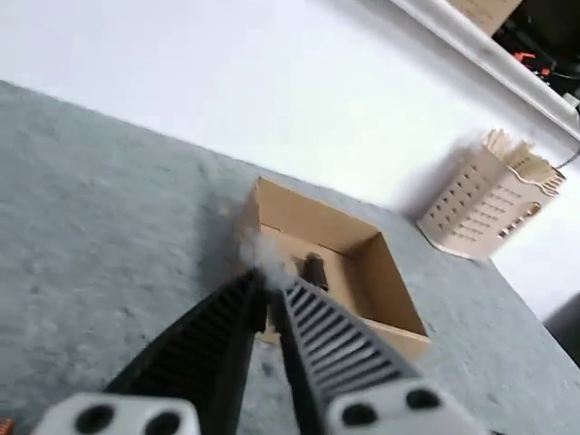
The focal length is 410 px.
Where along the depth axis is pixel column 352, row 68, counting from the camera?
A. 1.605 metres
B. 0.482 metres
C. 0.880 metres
B
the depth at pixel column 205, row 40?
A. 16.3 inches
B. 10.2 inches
A
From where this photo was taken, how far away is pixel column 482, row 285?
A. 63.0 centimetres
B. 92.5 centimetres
A
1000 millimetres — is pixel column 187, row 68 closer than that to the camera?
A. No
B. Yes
B
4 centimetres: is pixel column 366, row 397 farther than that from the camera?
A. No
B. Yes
B
